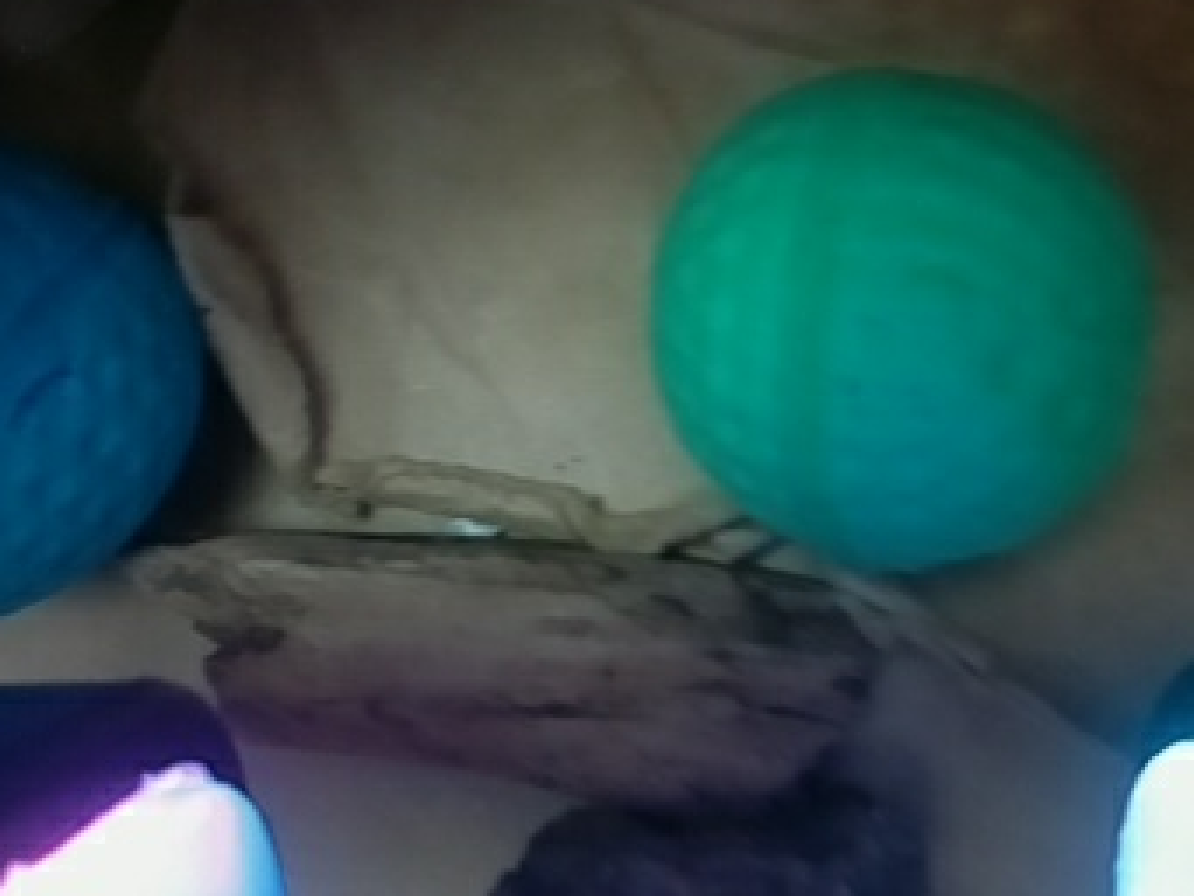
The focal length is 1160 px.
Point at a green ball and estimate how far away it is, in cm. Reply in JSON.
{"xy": [905, 320], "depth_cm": 7.8}
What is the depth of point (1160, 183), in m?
0.112
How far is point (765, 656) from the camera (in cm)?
9.8
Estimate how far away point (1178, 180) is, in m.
0.112
